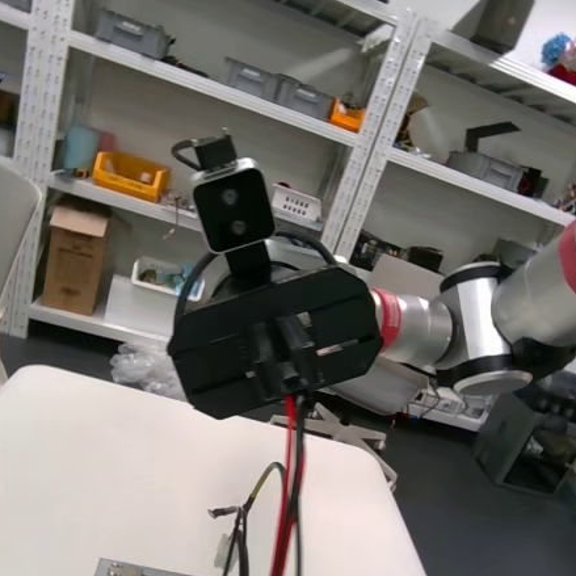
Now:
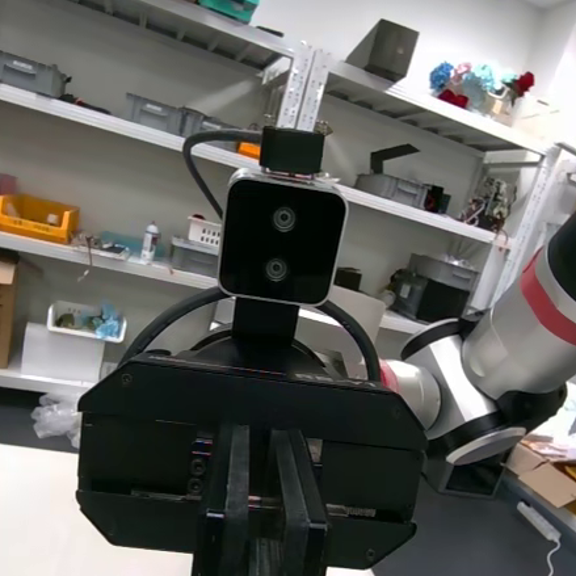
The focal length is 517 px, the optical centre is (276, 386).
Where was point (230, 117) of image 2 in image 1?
[325, 85]
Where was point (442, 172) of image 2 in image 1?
[543, 154]
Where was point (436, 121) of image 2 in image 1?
[542, 98]
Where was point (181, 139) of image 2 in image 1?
[274, 106]
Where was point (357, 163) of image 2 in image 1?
[451, 139]
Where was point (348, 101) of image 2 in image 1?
[449, 73]
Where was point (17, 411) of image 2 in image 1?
[97, 356]
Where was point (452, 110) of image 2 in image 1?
[560, 87]
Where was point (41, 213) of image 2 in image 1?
[135, 171]
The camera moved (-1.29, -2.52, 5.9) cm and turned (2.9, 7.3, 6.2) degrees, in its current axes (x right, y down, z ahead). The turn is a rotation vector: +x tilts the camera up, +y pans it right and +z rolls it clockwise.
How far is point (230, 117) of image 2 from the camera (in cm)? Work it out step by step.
Same point in image 1: (325, 85)
Lens distortion: small
Corrected for the turn = (325, 85) rotated by (-2.9, -7.3, -6.2) degrees = (228, 119)
Disparity in x = 228 − 230 = -2 px, too small to triangulate
Depth ≈ 267.5 cm
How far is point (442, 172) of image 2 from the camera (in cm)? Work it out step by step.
Same point in image 1: (543, 154)
Lens distortion: small
Corrected for the turn = (543, 154) rotated by (-2.9, -7.3, -6.2) degrees = (437, 174)
Disparity in x = 437 − 442 = -5 px, too small to triangulate
Depth ≈ 301.4 cm
